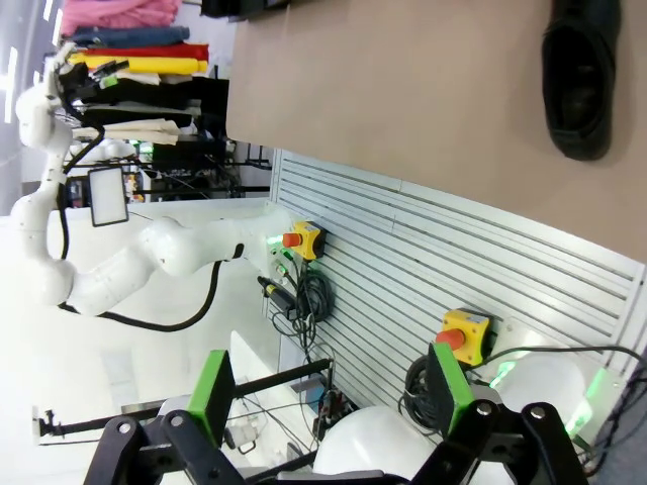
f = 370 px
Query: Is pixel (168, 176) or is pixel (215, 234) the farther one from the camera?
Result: Pixel (168, 176)
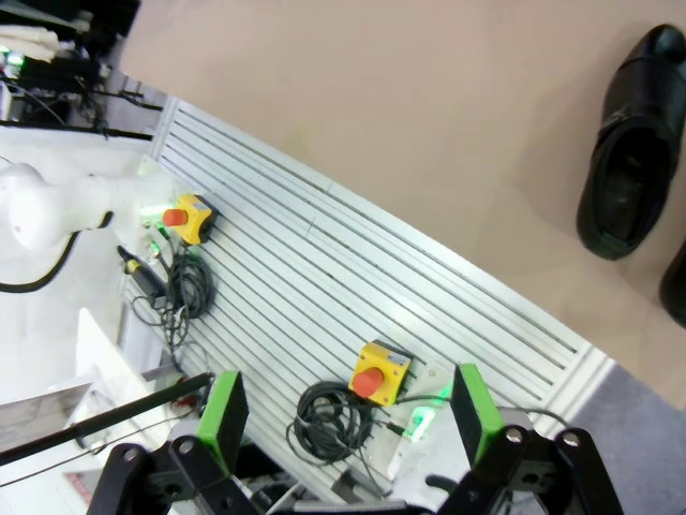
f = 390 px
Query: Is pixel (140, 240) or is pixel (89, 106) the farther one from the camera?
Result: Pixel (89, 106)
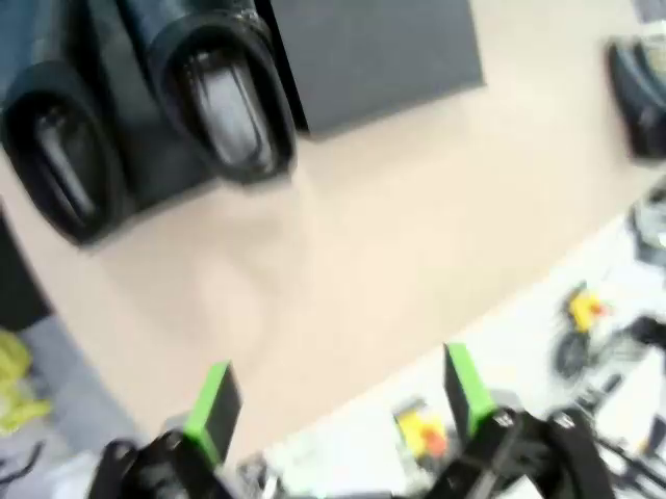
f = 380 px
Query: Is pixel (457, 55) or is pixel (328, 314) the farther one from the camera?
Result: Pixel (328, 314)
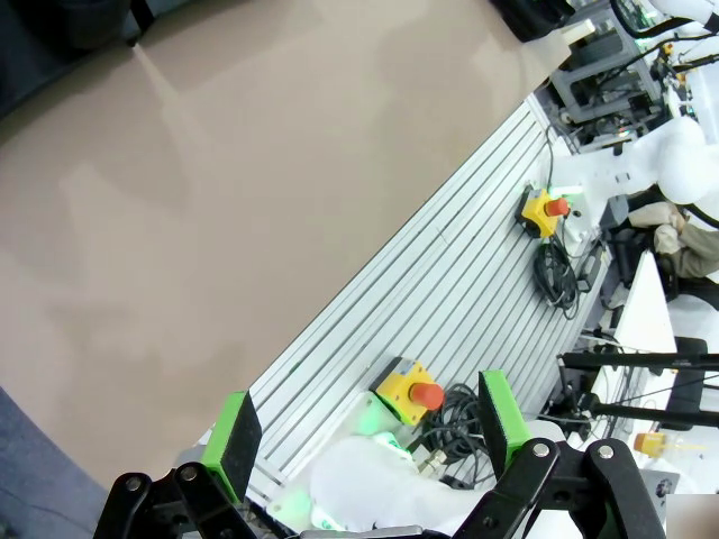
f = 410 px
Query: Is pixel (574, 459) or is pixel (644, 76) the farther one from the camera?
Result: Pixel (644, 76)
